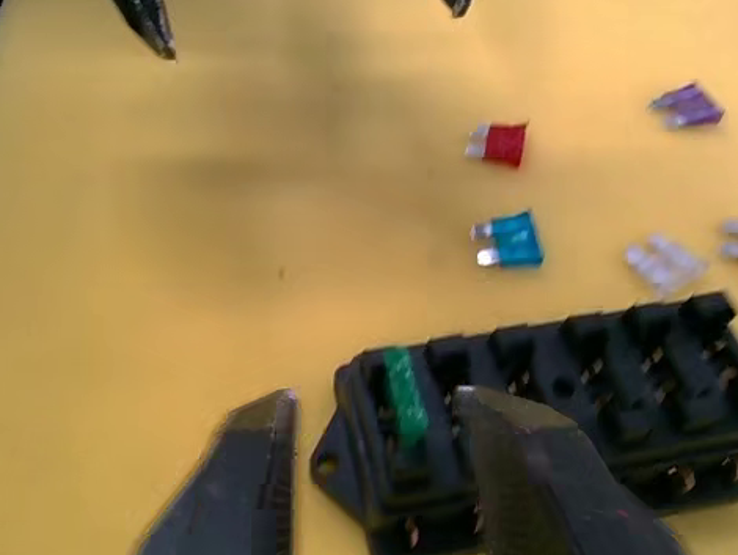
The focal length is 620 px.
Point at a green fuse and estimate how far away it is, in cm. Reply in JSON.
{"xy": [404, 396], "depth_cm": 13.0}
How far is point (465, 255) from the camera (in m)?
0.198
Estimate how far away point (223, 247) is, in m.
0.196
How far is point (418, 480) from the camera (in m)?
0.132
